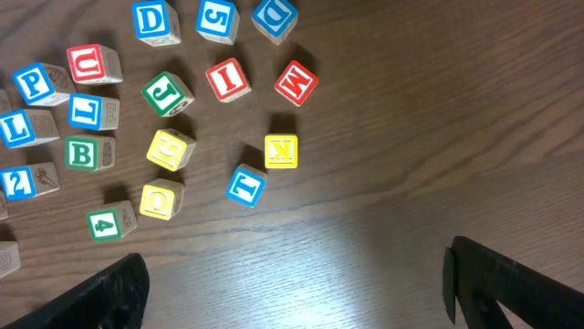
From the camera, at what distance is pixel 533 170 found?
30.7cm

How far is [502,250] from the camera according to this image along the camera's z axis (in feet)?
1.051

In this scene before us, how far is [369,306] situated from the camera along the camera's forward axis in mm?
331

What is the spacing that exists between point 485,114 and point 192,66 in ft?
0.983

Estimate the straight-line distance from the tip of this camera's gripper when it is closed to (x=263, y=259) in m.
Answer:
0.240

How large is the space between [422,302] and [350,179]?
164mm

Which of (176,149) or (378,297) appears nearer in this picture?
(176,149)

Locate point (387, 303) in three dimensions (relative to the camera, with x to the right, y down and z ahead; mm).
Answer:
(110, 158, 330)

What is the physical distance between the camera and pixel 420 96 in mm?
296

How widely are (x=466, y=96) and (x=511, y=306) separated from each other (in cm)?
27.9

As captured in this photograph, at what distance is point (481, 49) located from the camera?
0.290 m

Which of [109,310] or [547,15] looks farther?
[547,15]

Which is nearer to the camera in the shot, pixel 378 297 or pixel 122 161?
pixel 122 161

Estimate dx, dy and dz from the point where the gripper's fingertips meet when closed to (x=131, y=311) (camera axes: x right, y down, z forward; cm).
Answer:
(-4.6, 0.9, -0.9)

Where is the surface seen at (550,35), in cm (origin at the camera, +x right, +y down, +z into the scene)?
(25.6, -12.5, 28.8)

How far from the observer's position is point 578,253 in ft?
1.051

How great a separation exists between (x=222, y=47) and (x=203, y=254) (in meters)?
0.217

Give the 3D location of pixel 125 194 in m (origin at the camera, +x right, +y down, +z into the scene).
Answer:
(-0.173, 0.033, 0.312)

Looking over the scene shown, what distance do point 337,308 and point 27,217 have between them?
351 millimetres

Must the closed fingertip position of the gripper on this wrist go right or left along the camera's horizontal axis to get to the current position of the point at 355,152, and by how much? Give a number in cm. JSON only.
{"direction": "right", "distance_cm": 6.8}

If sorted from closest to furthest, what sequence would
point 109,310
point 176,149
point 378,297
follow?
point 109,310, point 176,149, point 378,297

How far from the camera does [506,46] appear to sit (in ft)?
0.949

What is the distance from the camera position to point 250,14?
0.286 meters

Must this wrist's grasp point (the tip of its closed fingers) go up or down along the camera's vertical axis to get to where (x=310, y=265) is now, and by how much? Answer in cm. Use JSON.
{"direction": "down", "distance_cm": 7.7}

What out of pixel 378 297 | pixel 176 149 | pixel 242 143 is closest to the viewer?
pixel 176 149

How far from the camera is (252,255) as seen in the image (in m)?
0.322

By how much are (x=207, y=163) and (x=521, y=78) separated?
1.079 feet
